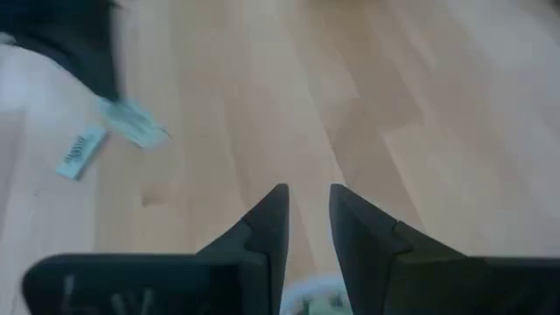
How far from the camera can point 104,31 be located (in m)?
0.226

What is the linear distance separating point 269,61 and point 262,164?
0.423 feet

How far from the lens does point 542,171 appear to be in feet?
0.761

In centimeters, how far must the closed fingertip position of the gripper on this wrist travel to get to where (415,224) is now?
15.7

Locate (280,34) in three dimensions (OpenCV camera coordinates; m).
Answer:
(0.002, -0.148, 0.342)

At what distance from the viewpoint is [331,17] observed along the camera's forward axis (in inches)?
13.54

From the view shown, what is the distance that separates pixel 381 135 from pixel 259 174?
120 mm

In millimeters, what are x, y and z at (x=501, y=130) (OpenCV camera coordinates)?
(200, -24, 252)

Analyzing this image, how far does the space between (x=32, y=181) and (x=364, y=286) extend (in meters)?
0.347

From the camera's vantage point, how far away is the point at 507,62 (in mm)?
284

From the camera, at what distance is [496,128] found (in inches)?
10.00

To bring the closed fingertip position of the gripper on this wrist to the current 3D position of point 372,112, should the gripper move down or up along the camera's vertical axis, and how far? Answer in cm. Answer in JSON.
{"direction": "up", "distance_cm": 6.3}

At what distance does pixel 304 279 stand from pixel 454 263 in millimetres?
192

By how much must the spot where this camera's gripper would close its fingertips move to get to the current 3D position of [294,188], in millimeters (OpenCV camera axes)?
(3, 9, 143)

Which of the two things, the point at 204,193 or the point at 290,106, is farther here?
the point at 290,106

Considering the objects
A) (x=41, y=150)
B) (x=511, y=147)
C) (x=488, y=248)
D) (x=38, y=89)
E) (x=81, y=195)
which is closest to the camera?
(x=488, y=248)

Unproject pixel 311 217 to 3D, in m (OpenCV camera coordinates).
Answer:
(0.027, 0.050, 0.239)

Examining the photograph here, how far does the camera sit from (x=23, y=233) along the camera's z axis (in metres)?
0.262

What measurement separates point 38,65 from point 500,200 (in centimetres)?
53.7

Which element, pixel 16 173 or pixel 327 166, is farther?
pixel 16 173

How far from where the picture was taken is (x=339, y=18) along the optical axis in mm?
341

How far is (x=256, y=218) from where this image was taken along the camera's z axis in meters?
0.077

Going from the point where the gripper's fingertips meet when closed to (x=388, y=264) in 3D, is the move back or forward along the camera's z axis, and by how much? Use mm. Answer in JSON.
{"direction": "back", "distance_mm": 48}

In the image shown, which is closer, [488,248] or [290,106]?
[488,248]

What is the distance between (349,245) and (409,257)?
1.08 inches

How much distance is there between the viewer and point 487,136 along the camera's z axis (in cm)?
25.2

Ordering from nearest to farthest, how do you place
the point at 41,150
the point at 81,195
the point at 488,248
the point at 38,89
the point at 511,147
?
1. the point at 488,248
2. the point at 511,147
3. the point at 81,195
4. the point at 41,150
5. the point at 38,89
